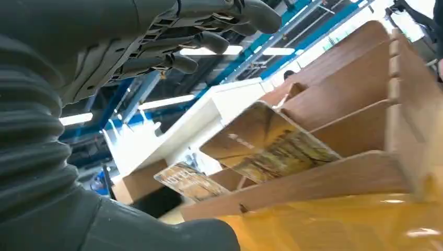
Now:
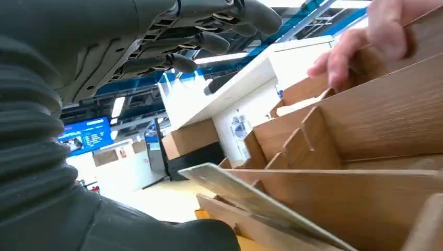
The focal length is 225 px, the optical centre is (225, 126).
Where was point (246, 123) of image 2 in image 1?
[199, 160]
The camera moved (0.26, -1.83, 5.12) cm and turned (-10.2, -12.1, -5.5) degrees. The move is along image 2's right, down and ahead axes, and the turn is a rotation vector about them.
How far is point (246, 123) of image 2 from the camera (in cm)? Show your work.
Same point in image 1: (199, 160)
Lens distortion: small
Without the rotation = (199, 160) rotated by (10.2, 12.1, 5.5) degrees = (246, 119)
Parallax in y = 119 − 123 = -4 px, too small to triangulate
Depth ≈ 84.4 cm
